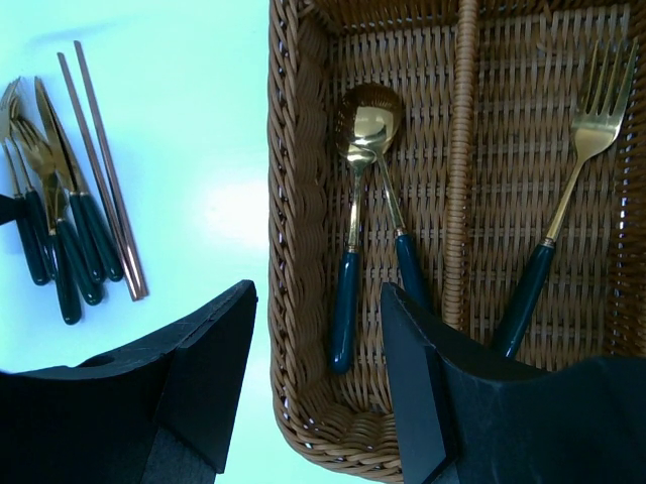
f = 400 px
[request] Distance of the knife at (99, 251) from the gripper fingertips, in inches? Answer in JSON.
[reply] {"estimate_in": 10.8}
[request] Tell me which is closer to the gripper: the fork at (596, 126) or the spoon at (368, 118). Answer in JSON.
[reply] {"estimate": "spoon"}
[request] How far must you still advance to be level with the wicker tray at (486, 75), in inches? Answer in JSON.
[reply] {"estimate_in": 5.9}
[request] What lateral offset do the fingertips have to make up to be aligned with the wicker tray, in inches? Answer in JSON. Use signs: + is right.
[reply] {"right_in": 3.9}
